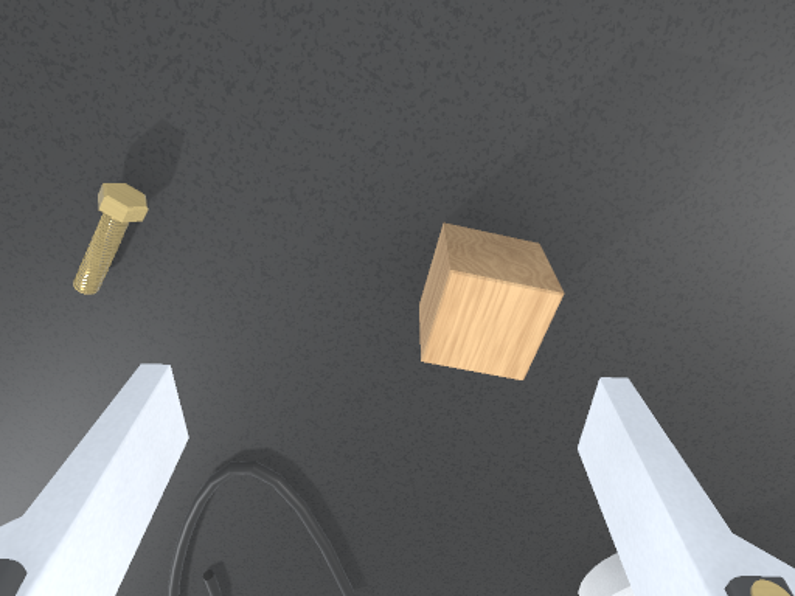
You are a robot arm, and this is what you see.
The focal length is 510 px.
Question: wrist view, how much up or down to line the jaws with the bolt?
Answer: Up: 0.8 cm.

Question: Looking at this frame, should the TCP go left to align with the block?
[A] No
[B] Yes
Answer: [A] No

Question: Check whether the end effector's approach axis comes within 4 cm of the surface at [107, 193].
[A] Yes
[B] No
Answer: [B] No

